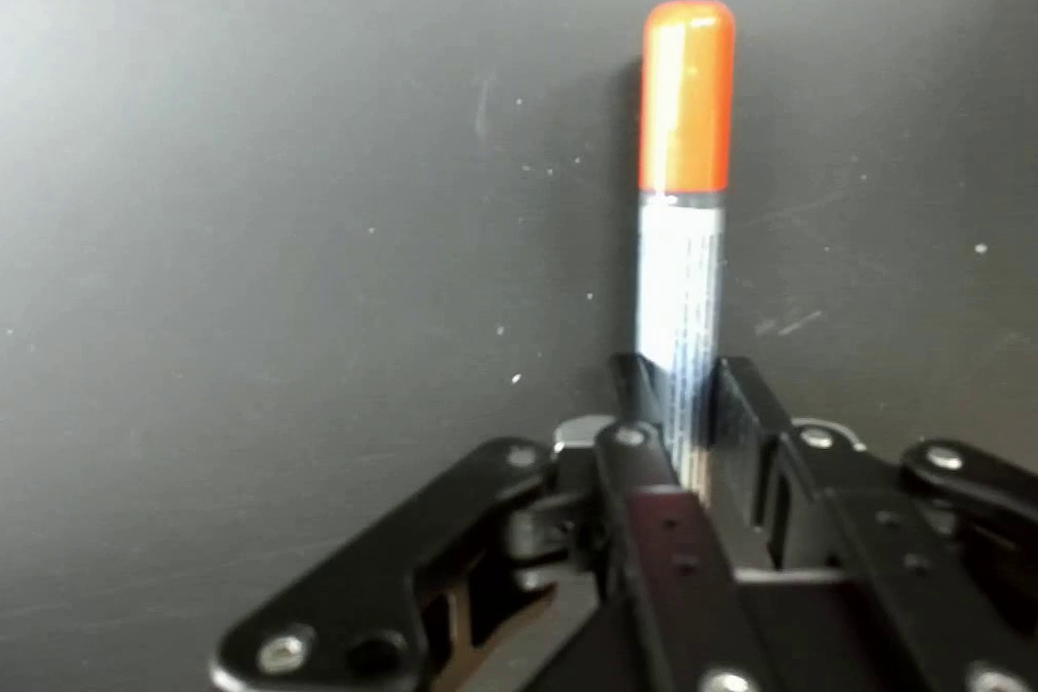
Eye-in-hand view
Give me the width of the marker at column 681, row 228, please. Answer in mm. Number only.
18
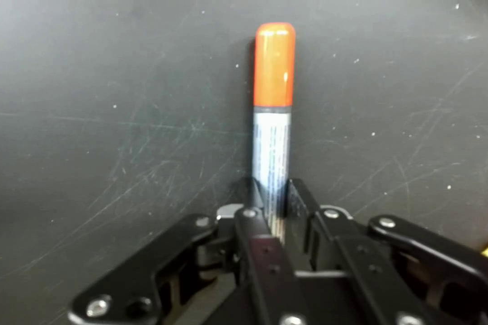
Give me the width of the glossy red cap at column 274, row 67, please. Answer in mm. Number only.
18
